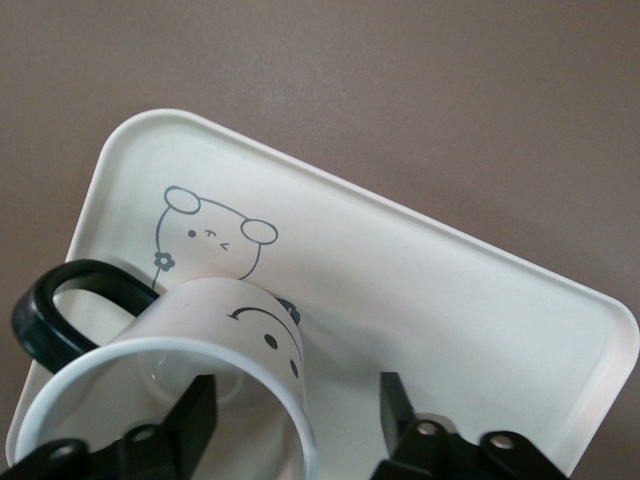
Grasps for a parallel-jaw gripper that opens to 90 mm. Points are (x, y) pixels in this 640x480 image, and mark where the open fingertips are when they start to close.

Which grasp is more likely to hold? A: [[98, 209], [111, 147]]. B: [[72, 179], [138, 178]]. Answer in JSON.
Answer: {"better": "B", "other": "too_narrow"}

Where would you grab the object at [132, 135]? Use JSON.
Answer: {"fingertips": [[141, 62], [186, 173]]}

